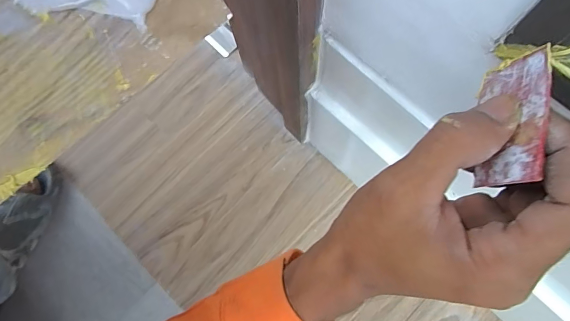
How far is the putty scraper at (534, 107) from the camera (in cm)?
16.7
